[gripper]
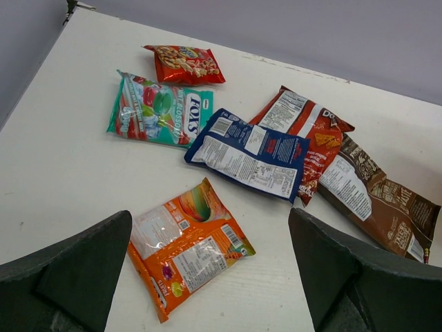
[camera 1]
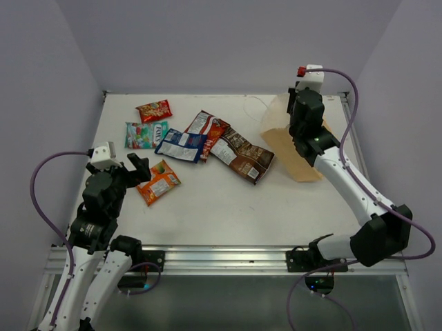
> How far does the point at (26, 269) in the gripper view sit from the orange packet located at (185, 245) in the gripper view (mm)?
Somewhere around 291 millimetres.
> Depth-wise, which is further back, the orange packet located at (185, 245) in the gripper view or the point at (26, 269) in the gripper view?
I think the orange packet located at (185, 245) in the gripper view.
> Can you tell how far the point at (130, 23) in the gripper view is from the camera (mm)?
The point at (130, 23) in the gripper view sits about 587 millimetres away.
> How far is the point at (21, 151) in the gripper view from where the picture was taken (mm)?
It's roughly 390 millimetres from the lens.
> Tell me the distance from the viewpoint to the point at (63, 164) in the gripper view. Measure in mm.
Depth: 395 millimetres.
